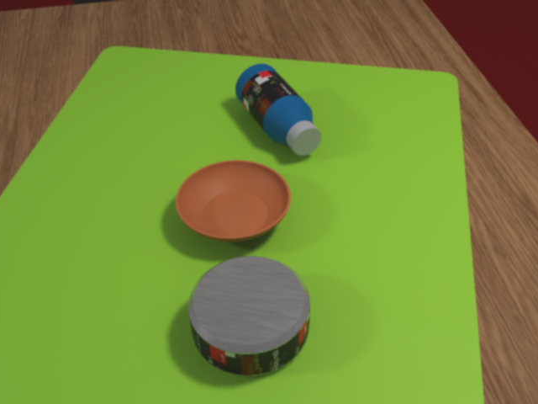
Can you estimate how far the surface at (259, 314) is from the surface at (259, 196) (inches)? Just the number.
5.9
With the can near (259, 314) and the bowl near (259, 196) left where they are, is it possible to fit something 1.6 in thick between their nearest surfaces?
no
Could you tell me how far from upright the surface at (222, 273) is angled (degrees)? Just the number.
90
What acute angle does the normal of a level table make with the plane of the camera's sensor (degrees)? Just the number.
43
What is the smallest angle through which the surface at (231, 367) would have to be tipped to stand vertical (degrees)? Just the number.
0
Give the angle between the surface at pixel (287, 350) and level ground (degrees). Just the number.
90
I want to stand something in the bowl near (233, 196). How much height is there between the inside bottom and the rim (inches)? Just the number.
0.8
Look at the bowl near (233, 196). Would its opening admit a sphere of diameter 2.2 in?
yes
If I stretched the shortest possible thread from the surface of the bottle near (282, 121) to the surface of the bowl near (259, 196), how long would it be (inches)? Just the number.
1.5
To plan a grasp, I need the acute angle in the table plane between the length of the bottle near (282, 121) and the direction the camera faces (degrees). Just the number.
25
